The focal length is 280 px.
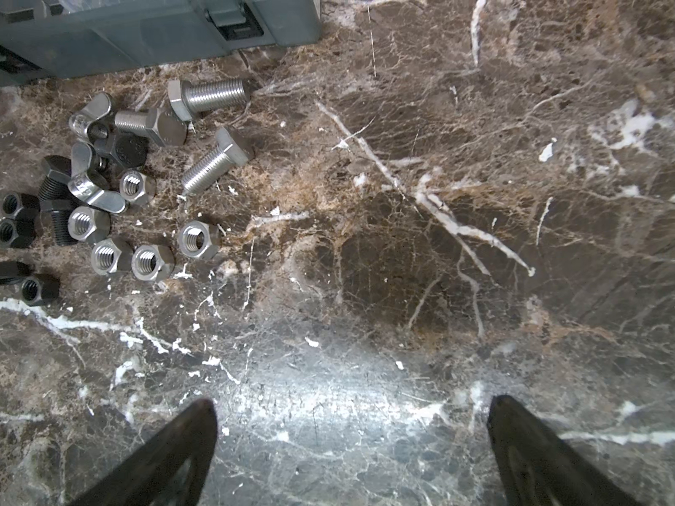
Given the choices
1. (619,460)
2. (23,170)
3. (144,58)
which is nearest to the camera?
(619,460)

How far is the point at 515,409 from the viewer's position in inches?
3.22

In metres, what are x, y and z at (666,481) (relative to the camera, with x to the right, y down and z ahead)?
(0.173, 0.112, 0.141)

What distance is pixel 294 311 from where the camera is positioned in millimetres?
193

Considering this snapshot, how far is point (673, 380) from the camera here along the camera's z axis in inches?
5.61

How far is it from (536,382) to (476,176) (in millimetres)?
118

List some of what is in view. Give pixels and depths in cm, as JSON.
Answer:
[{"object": "brown marble counter", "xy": [519, 218], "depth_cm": 16.5}]

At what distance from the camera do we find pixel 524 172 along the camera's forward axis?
0.17m

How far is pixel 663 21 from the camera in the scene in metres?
0.15

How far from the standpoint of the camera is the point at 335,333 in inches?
7.30

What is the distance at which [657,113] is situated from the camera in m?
0.15

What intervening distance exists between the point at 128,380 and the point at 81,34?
223 mm

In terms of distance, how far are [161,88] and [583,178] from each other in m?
0.30

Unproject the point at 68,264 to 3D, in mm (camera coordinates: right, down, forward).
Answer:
(-212, 8, 238)

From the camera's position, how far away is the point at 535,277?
0.16 meters

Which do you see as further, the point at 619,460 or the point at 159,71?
the point at 159,71

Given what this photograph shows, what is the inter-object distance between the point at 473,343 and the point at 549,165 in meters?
0.11

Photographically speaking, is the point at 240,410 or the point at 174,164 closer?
the point at 240,410
